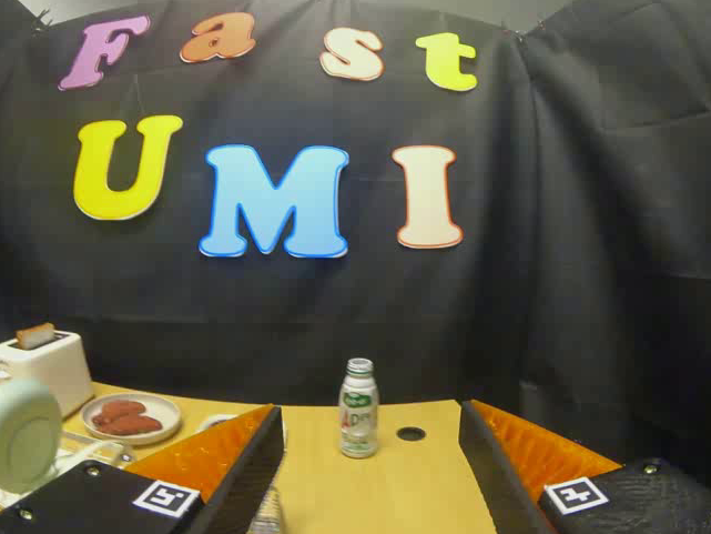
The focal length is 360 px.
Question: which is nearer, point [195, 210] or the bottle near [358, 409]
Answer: bottle near [358, 409]

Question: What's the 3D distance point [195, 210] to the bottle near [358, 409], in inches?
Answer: 24.6

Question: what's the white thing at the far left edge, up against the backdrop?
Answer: It's a white toaster with a slice of bread sticking out of the top.

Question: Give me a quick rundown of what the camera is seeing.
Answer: A gripper with two orange-and-black fingers is facing a light wood tabletop, with various items on it, mostly toward the left. Behind the table hangs a black cloth backdrop with big colorful letters on it. Square black-and-white tags are mounted on the gripper fingers.

